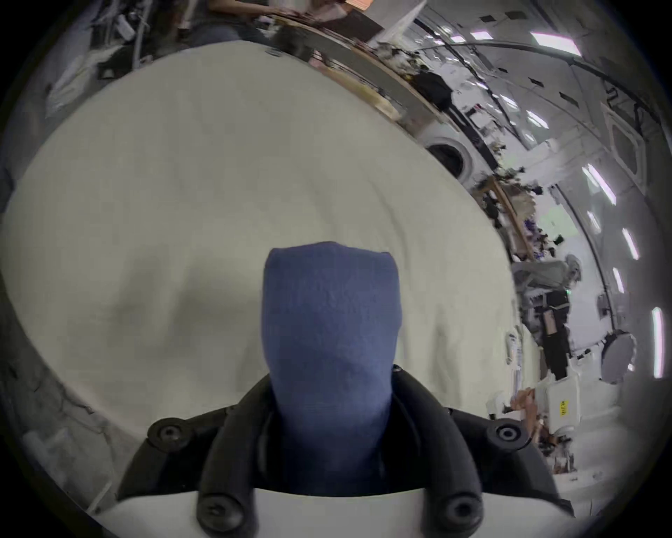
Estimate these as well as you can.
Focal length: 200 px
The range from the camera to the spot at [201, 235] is 19.2 cm.
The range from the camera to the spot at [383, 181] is 42.3 cm.
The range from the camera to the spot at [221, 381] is 16.0 cm.
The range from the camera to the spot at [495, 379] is 47.5 cm.
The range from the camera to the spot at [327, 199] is 30.9 cm.
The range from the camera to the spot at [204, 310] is 17.3 cm.
